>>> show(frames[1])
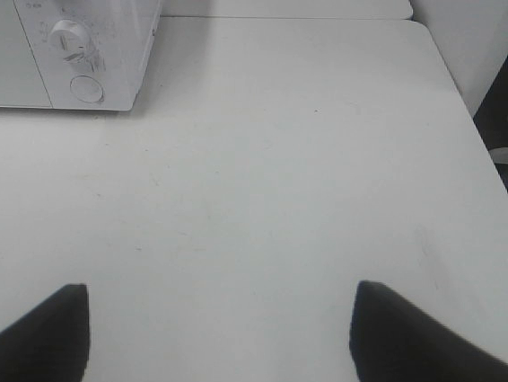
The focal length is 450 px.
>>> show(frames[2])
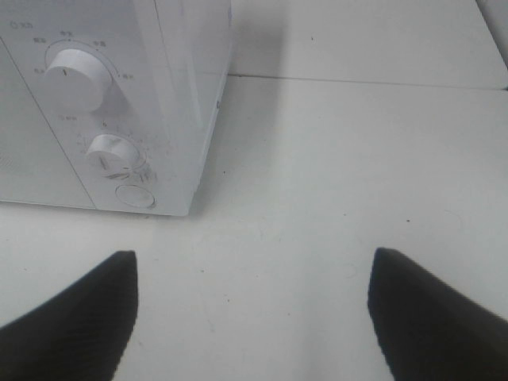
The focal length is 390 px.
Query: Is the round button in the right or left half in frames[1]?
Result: Left
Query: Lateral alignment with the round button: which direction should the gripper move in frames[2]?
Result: Left
